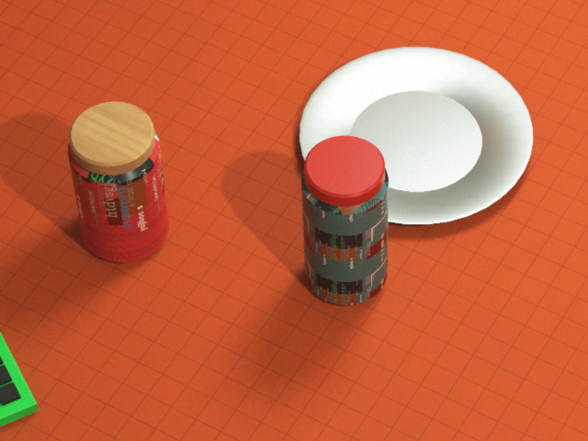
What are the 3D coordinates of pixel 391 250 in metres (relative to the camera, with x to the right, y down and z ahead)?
(0.084, 0.026, 1.786)

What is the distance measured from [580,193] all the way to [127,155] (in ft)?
1.335

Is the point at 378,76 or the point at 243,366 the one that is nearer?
the point at 243,366

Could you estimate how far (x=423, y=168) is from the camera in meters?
1.836

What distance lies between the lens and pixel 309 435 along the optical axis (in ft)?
5.494

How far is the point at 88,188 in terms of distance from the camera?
1.709 metres

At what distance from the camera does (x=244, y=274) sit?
69.89 inches

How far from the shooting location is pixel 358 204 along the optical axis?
164.6 centimetres

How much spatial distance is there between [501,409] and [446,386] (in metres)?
0.048

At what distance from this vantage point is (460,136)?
185.7 cm

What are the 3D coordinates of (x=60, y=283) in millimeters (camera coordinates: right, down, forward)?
(-199, 53, 1775)

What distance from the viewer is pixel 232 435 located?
167.7cm

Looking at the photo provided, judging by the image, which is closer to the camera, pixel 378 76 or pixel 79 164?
pixel 79 164

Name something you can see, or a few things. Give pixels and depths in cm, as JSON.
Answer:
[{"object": "jar", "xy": [118, 182], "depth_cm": 169.5}]

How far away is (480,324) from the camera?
1.736m

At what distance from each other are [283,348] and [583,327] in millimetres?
249

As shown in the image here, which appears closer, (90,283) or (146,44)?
(90,283)

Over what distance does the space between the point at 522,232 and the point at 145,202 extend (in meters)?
0.326
